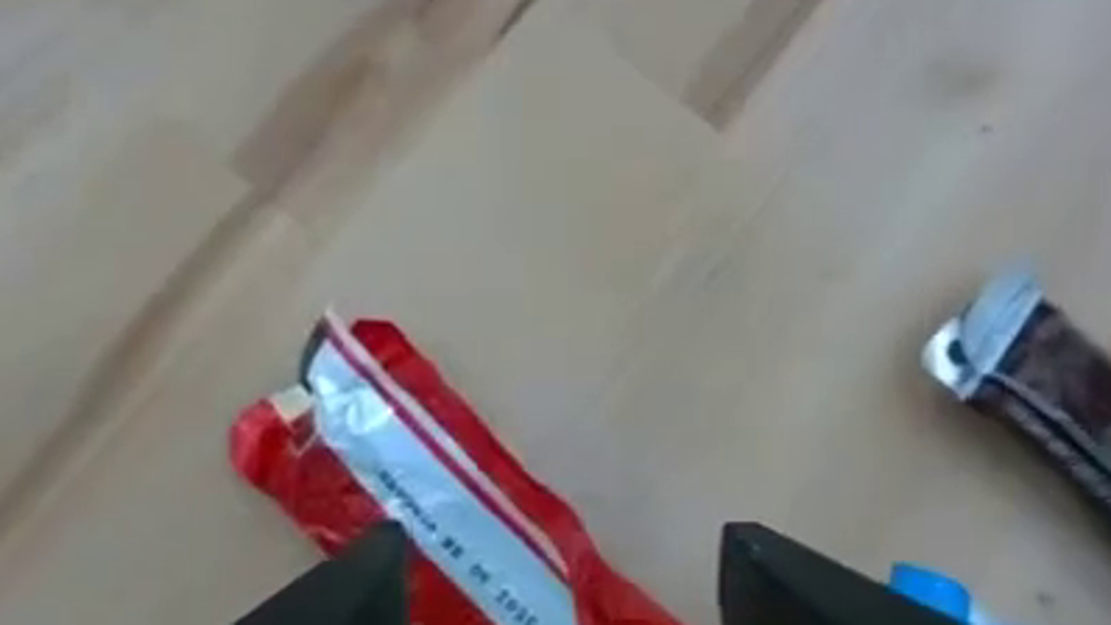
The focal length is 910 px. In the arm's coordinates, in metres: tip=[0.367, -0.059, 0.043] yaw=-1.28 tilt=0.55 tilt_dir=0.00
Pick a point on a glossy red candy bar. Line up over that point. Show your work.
Glossy red candy bar: pixel (464, 531)
Where the gripper would land: (525, 559)
Error right in the image: about -0.009 m
Error up in the image: about 0.004 m
Image right, in the arm's axes = (cos(yaw), sin(yaw)) = (cos(-1.28), sin(-1.28)) = (0.287, -0.958)
Image up, in the arm's axes = (-sin(yaw), cos(yaw)) = (0.958, 0.287)
Move = error right * image right + error up * image up = -0.009 * (0.287, -0.958) + 0.004 * (0.958, 0.287) = (0.001, 0.010) m
Target = tip + move = (0.367, -0.059) + (0.001, 0.010) = (0.368, -0.049) m
Length of the move = sqrt(0.001^2 + 0.010^2) = 0.010 m
Lined up before moving (within 0.02 m)? 0.010 < 0.02, so yes
